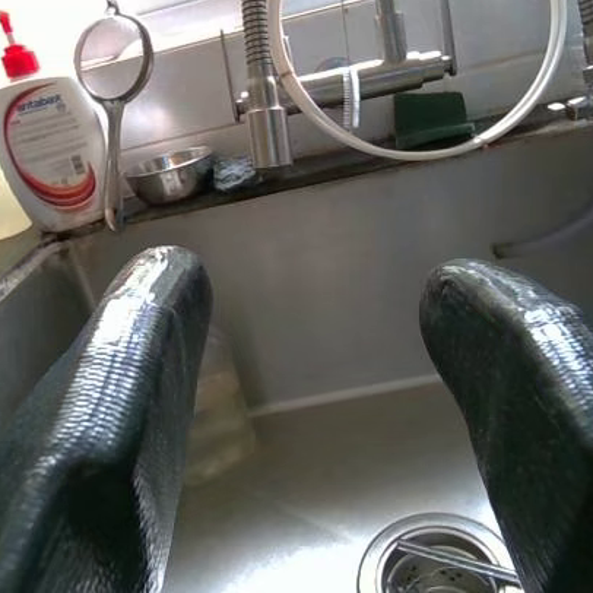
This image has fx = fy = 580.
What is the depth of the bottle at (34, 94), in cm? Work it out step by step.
Real span ≈ 18.7 cm
Edge pixels: (8, 15), (78, 226)
Apparent span = sqrt((78 - 8)^2 + (226 - 15)^2) = 222 px
Distance = focal length * real span / apparent span = 580 * 18.7 / 222 = 48.9 cm
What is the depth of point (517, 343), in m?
0.07
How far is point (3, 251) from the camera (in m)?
0.51
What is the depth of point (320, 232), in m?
0.52
